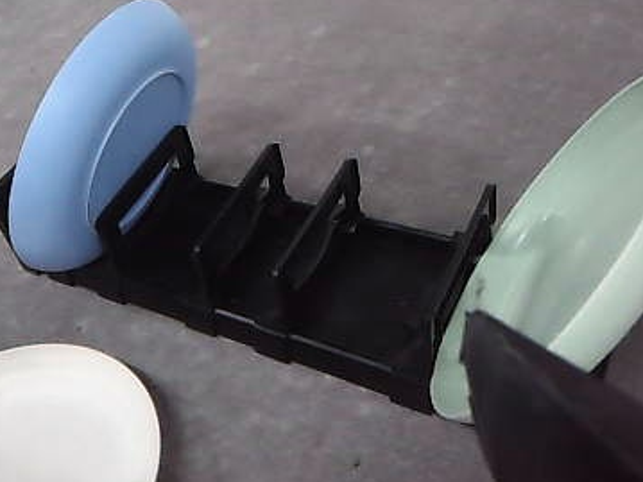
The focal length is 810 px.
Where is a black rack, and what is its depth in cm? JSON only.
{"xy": [337, 291], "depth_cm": 52.4}
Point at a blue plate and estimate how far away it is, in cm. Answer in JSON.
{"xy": [122, 86], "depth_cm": 49.1}
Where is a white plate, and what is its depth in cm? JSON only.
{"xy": [42, 439], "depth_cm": 49.9}
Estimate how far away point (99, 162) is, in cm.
50.0
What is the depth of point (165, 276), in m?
0.564
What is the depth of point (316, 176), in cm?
62.1
